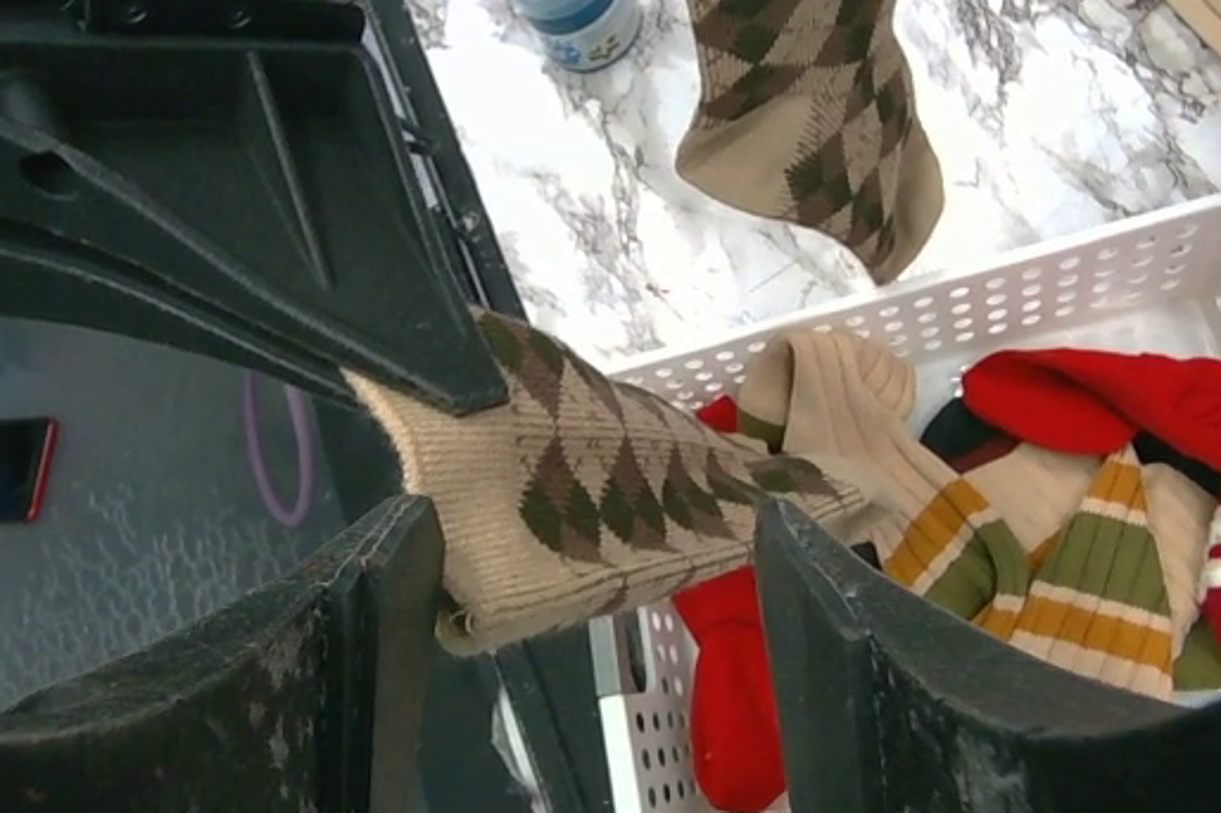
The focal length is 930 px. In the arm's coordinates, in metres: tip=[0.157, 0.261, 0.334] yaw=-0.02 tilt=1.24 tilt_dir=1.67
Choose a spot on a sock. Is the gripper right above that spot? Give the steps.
Sock: at (804, 136)
Spot straight below the gripper: (655, 550)
Offset right in the image ~ 0.023 m
Offset up in the image ~ 0.145 m
Image right, in the arm's axes = (cos(yaw), sin(yaw)) = (cos(-0.02), sin(-0.02)) = (1.000, -0.020)
Image up, in the arm's axes = (-sin(yaw), cos(yaw)) = (0.020, 1.000)
Move = offset right * image right + offset up * image up = 0.023 * (1.000, -0.020) + 0.145 * (0.020, 1.000) = (0.026, 0.145) m
Target = tip + move = (0.157, 0.261) + (0.026, 0.145) = (0.183, 0.406) m
Length of the move = sqrt(0.026**2 + 0.145**2) = 0.147 m
Lined up (within 0.02 m)? 0.147 >= 0.02, so no
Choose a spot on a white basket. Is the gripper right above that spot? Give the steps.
White basket: at (1200, 279)
Spot straight below the gripper: (655, 550)
Offset right in the image ~ 0.167 m
Offset up in the image ~ 0.151 m
Image right, in the arm's axes = (cos(yaw), sin(yaw)) = (cos(-0.02), sin(-0.02)) = (1.000, -0.020)
Image up, in the arm's axes = (-sin(yaw), cos(yaw)) = (0.020, 1.000)
Move = offset right * image right + offset up * image up = 0.167 * (1.000, -0.020) + 0.151 * (0.020, 1.000) = (0.170, 0.148) m
Target = tip + move = (0.157, 0.261) + (0.170, 0.148) = (0.327, 0.409) m
Length of the move = sqrt(0.170**2 + 0.148**2) = 0.225 m
Lined up (within 0.02 m)? 0.225 >= 0.02, so no
